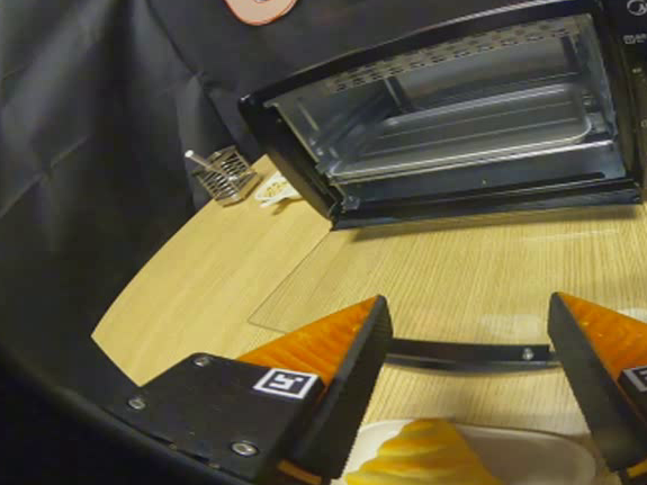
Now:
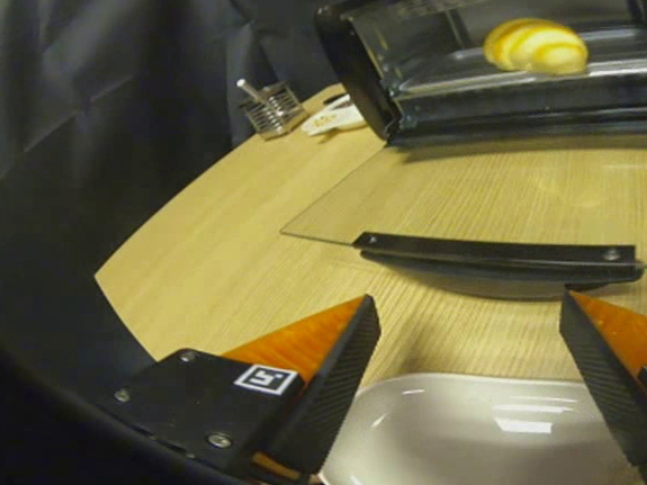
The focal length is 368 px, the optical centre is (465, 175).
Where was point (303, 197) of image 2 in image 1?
[263, 276]
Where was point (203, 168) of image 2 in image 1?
[168, 226]
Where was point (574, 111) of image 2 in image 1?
[509, 189]
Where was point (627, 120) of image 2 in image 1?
[561, 193]
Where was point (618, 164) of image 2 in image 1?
[554, 239]
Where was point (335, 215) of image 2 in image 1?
[295, 299]
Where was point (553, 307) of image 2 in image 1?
[493, 394]
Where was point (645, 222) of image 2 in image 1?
hidden
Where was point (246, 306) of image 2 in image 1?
hidden
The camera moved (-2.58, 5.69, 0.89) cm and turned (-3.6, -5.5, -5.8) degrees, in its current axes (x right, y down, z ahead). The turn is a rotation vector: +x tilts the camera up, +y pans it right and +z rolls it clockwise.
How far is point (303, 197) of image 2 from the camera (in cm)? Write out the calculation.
Same point in image 1: (263, 276)
Lens distortion: too large to triangulate
Estimated depth ≈ 37.3 cm
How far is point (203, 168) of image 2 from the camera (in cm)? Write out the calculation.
Same point in image 1: (168, 226)
Lens distortion: too large to triangulate
Estimated depth ≈ 87.8 cm
